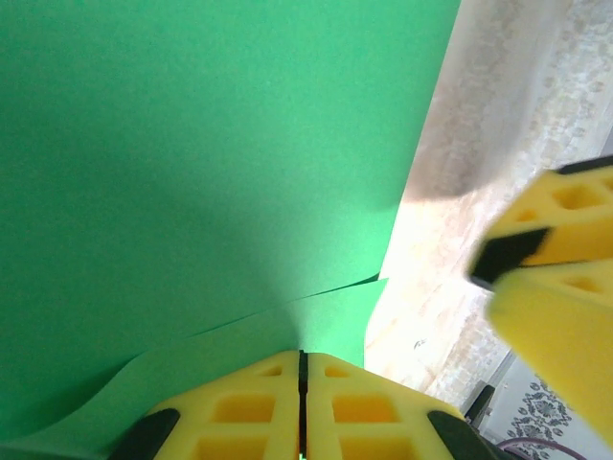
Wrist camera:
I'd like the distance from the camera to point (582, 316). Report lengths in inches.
About 2.7 in.
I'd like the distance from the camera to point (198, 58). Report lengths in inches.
About 1.9 in.
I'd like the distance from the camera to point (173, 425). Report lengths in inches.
About 2.4 in.
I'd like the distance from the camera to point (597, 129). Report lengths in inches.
About 14.0 in.
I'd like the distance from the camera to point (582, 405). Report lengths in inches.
About 2.9 in.
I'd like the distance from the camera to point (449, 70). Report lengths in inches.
About 3.9 in.
